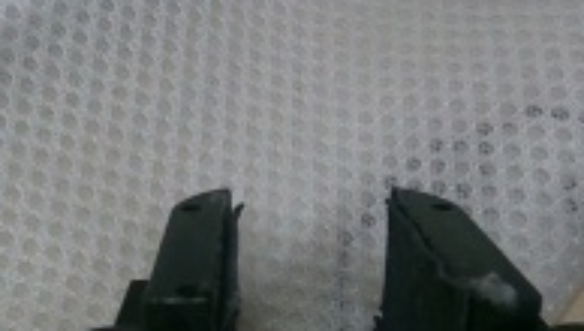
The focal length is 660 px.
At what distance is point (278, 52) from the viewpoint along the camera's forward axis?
163 millimetres

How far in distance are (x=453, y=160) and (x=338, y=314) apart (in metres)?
0.041

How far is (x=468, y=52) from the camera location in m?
0.160

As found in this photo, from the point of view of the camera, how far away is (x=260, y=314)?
115mm

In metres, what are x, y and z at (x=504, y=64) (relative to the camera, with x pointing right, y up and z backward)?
(0.049, 0.023, -0.157)

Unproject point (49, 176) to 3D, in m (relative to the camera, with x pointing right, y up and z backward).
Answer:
(-0.054, -0.002, -0.143)

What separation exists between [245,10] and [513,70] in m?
0.066

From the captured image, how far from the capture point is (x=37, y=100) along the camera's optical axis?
148mm

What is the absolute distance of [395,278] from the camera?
9.7 centimetres

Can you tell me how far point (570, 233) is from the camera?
0.412 ft

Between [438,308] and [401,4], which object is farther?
[401,4]

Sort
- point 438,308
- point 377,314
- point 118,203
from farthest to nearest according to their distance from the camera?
1. point 118,203
2. point 377,314
3. point 438,308

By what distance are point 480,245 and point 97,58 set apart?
106 mm

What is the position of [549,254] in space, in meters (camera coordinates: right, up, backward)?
(0.048, -0.017, -0.123)

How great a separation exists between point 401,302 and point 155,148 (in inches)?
3.02

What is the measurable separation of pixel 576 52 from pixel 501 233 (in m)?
0.058

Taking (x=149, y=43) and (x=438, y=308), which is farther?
(x=149, y=43)

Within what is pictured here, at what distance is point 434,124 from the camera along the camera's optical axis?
146 mm

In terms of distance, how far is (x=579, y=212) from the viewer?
0.130m

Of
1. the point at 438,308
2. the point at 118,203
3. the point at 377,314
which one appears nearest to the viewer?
the point at 438,308

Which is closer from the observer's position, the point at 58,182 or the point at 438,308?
the point at 438,308

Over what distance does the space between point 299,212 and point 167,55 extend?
0.056 metres

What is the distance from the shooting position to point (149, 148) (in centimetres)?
14.9
